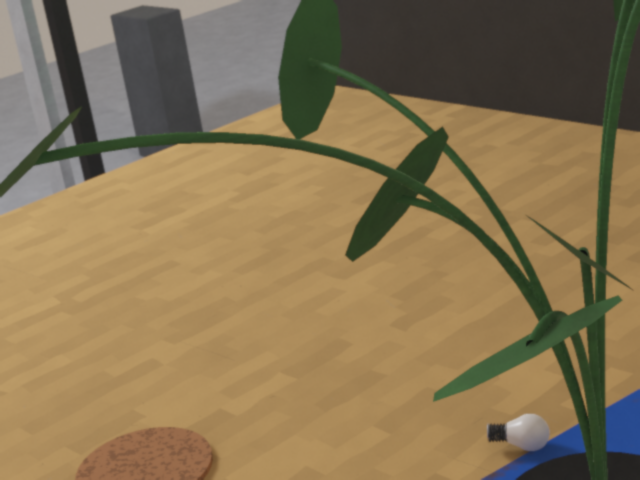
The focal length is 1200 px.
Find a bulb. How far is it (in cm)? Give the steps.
Position in the image: (521, 432)
Endpoints: (487, 432), (549, 432)
Apparent size = 549 - 487 = 62 px
Real size ~ 3.7 cm
Distance from the camera = focal length * real size / apparent size = 1200 * 3.7 / 62 = 71.6 cm
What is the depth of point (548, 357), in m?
0.827
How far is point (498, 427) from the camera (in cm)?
72.7
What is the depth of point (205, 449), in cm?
77.4
